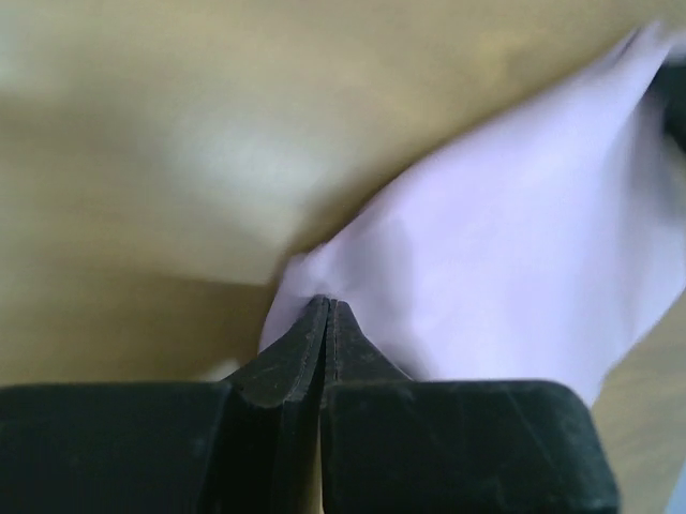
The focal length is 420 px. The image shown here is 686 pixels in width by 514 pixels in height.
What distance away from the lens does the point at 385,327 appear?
0.163 meters

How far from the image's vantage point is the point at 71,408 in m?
0.033

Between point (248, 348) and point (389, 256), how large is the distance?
0.061m

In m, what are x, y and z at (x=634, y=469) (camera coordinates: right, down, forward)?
(0.293, 0.210, 0.422)

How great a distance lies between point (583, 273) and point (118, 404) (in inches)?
9.56

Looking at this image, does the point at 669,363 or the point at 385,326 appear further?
the point at 669,363

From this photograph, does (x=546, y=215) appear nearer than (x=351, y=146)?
No

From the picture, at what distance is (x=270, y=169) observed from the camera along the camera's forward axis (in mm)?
130

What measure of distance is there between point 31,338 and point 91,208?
3.7 cm

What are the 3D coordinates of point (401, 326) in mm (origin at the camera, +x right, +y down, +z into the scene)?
(22, 25, 167)

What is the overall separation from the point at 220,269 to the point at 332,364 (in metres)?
0.059

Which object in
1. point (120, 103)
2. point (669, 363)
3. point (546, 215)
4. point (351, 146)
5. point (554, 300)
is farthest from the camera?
point (669, 363)

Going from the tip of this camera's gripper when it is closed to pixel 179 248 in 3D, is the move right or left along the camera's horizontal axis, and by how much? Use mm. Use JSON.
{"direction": "left", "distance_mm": 42}

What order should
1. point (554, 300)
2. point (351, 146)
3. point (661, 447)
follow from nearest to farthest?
point (351, 146) → point (554, 300) → point (661, 447)

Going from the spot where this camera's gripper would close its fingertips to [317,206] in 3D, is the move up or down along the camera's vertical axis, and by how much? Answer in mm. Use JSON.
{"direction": "up", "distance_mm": 36}

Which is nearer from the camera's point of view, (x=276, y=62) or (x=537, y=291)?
(x=276, y=62)

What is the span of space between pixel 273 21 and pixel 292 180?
0.045 meters

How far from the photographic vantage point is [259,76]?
0.396 ft

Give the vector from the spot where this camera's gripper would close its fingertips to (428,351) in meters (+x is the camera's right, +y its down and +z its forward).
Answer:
(0.041, 0.021, 0.028)

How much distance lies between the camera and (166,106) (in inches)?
4.32

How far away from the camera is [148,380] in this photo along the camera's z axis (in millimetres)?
130

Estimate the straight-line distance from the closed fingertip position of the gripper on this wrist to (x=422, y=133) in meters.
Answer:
0.075

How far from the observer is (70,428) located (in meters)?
0.032

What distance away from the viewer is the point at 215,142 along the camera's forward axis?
119 mm

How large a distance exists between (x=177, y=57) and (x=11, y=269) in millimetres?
67

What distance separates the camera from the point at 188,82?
0.364 feet

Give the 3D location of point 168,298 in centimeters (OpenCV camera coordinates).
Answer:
(-5.2, 1.0, 12.3)
